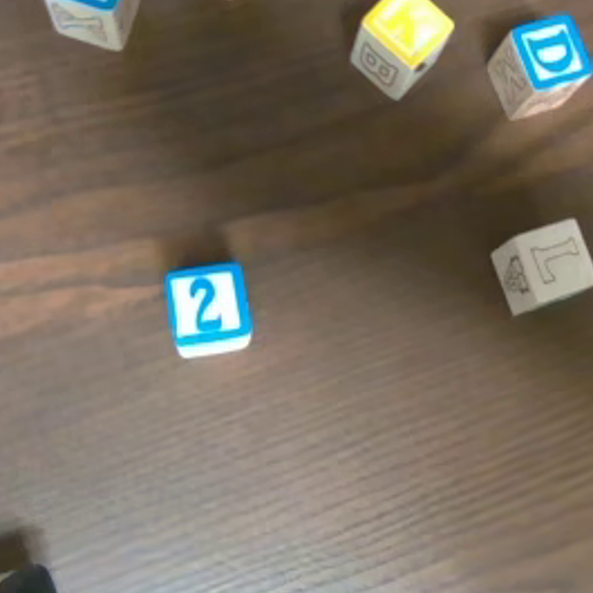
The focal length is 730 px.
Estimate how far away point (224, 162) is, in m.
0.318
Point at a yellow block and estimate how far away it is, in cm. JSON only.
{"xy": [406, 21], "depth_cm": 30.6}
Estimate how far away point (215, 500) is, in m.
0.298
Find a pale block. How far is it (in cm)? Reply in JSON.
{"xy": [92, 16], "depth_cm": 29.3}
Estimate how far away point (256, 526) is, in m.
0.299
